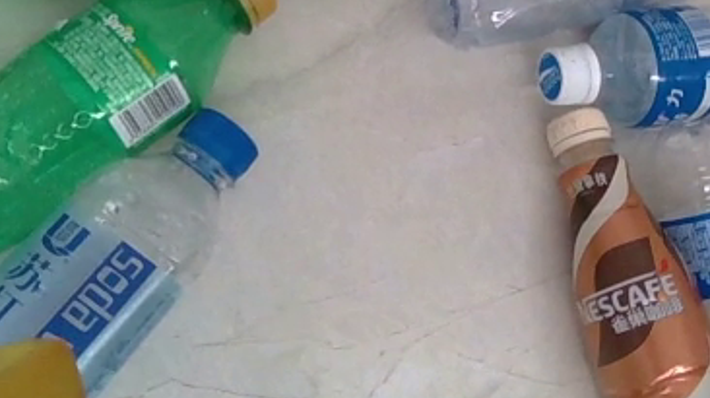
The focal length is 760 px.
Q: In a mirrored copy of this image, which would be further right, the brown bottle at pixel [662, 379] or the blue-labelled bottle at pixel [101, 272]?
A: the blue-labelled bottle
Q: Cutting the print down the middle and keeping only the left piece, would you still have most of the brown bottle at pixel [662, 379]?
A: no
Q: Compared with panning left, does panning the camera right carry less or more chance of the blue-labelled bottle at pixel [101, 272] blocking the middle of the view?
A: less
